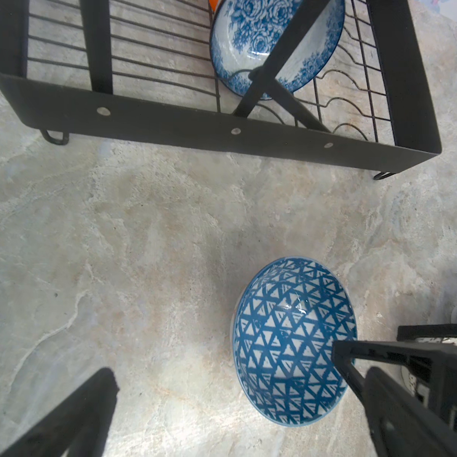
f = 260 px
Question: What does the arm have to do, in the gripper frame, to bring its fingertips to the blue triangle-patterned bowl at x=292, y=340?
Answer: Right: 2.0 inches, down: 4.2 inches, forward: 4.6 inches

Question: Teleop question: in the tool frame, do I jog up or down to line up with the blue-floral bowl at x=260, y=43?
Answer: Up

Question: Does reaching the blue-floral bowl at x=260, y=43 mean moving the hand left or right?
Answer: Right

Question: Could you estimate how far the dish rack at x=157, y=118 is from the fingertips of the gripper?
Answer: 6.6 inches

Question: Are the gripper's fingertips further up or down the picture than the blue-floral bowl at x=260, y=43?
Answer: Down

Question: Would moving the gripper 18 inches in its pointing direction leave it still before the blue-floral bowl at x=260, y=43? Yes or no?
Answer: No

